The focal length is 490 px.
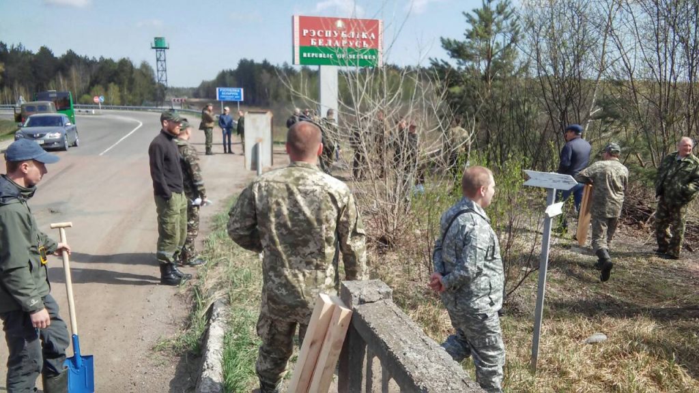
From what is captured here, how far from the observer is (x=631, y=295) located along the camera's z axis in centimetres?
560

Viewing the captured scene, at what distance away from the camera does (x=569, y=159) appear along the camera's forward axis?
771cm

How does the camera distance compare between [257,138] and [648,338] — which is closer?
[648,338]

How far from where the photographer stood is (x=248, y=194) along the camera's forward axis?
2846 millimetres

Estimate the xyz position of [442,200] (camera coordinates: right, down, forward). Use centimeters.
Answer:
(116, 5, 616)

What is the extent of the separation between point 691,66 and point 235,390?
896cm

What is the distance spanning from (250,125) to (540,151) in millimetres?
7924

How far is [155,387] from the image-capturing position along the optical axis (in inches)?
146

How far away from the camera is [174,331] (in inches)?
180

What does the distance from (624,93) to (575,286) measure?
5651 mm

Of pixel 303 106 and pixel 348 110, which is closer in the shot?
pixel 348 110

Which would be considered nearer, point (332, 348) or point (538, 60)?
point (332, 348)

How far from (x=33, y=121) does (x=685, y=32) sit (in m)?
20.9

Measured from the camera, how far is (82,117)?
43.0 m

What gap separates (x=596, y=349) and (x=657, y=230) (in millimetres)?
3837

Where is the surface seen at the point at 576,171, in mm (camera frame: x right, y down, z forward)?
(3571, -392, 7770)

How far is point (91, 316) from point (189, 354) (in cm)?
132

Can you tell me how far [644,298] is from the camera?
5492 mm

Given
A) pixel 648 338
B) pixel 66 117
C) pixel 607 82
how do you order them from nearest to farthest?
1. pixel 648 338
2. pixel 607 82
3. pixel 66 117

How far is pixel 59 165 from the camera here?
580 inches

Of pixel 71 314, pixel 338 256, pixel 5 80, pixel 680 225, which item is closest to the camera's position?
pixel 338 256

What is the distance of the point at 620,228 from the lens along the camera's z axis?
8.74 meters

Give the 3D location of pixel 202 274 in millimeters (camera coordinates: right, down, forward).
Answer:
(-1678, 891, 5633)
